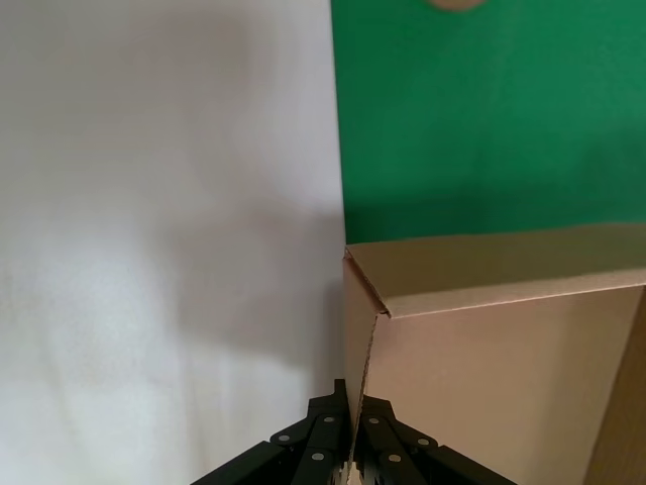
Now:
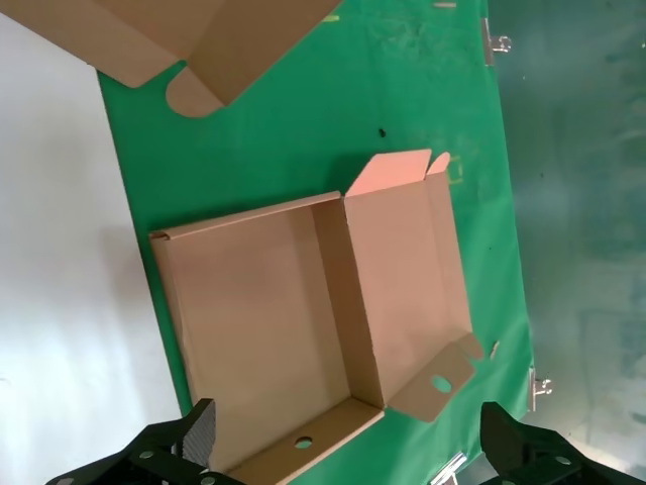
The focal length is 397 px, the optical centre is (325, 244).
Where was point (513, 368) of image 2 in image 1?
out of view
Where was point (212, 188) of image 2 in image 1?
[461, 122]
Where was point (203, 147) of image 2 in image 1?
[461, 47]
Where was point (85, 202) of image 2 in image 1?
[276, 126]
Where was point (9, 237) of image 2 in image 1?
[165, 175]
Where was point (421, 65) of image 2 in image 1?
out of view
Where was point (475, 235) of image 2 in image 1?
out of view
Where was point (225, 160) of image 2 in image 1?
[489, 74]
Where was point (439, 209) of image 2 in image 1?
out of view
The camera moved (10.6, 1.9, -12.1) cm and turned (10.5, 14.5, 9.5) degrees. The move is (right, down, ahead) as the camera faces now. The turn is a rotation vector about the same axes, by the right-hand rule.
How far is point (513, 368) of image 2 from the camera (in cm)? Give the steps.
Match in image 1: out of view, so can't triangulate
Depth by eye ≈ 60.8 cm
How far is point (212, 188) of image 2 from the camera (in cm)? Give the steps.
Match in image 1: (461, 122)
Lens distortion: small
Without the rotation = (461, 122) rotated by (-10.5, -14.5, -9.5) degrees = (339, 191)
Shift in x = 339 − 212 = 127 px
Pixels from centre = 339 − 325 = 14 px
Depth = (focal length × move right − pixels from centre × move ahead) ÷ shift = (397 × 10.6 − 14 × (-12.1)) ÷ 127 = (4208.2 − (-169.4)) ÷ 127 = 4377.6 ÷ 127 = 34.5 cm
